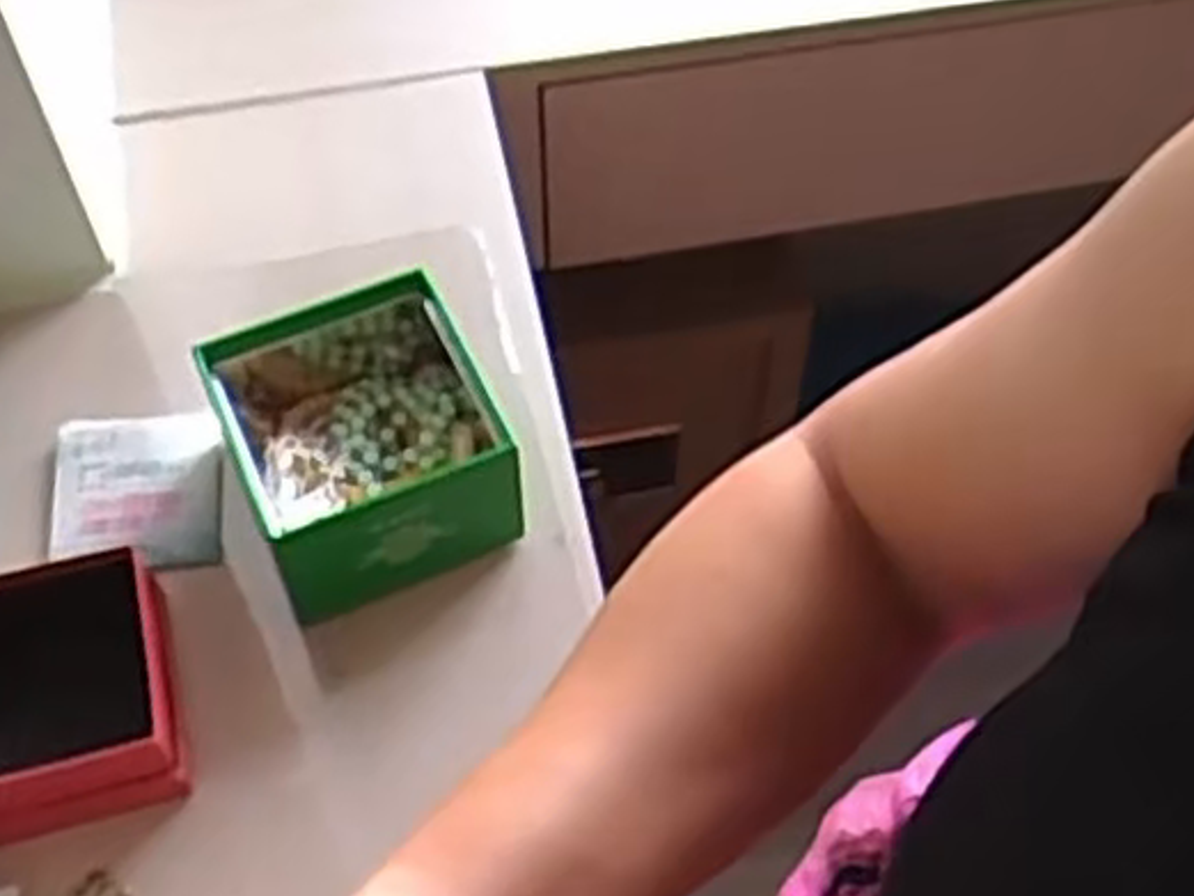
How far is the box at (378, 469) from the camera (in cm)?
64.6
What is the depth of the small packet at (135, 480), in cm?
66.2
